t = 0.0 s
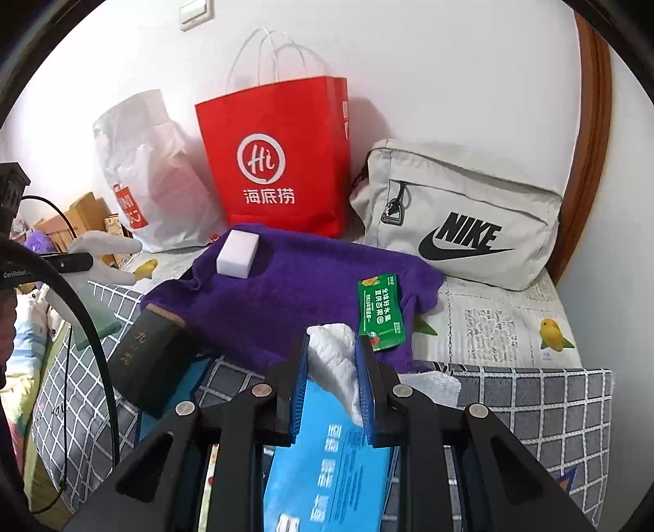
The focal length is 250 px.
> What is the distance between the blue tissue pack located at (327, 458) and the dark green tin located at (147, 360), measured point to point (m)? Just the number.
0.208
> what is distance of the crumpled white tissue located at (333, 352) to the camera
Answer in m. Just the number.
0.113
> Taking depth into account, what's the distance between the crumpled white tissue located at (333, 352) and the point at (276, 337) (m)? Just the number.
0.197
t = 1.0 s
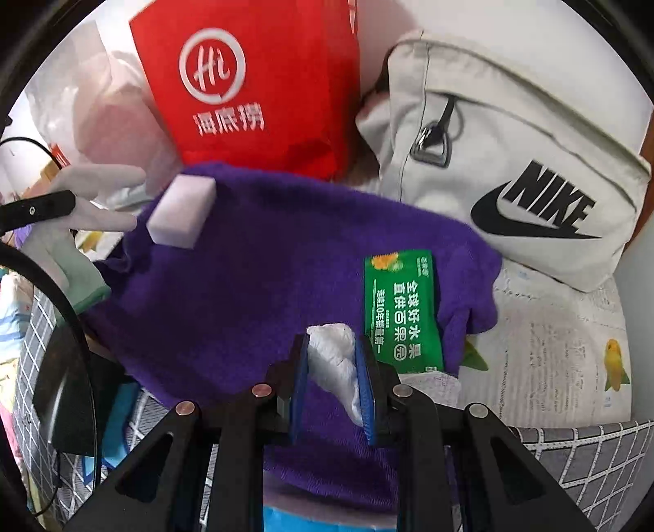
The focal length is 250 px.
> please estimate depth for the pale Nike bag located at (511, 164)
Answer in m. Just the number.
0.140
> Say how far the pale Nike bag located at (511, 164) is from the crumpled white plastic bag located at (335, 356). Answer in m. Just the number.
0.184
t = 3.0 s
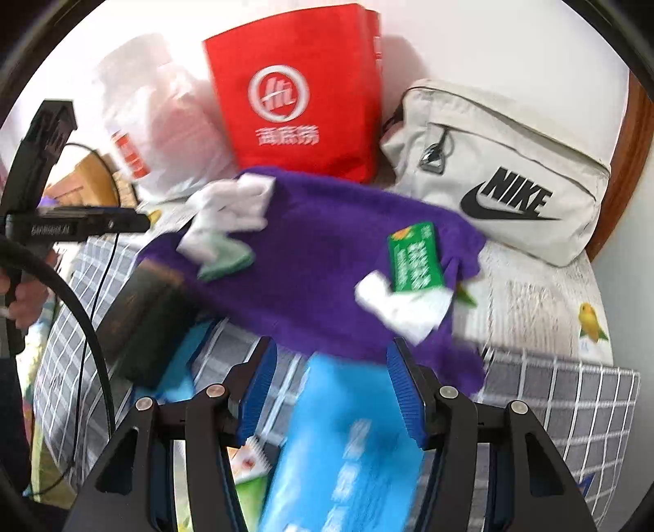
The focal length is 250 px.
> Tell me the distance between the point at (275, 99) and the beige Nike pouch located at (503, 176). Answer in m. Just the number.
0.301
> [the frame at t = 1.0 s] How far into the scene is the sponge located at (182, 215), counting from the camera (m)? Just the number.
0.208
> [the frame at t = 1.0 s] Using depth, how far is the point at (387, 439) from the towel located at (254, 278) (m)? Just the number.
0.168
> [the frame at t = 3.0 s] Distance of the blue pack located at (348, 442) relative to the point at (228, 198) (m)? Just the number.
0.284
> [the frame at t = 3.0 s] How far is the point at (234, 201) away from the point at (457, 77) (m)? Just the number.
0.386
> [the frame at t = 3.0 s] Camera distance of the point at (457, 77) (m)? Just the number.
0.263
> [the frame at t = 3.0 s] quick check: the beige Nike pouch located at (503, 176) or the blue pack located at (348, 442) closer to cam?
blue pack
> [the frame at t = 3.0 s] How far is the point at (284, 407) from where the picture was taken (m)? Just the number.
0.193
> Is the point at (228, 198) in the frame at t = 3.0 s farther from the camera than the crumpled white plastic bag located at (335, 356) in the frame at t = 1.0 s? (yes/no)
Yes.
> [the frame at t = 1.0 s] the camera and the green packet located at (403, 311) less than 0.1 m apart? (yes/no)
No.
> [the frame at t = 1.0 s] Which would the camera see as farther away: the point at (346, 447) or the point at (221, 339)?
point at (221, 339)
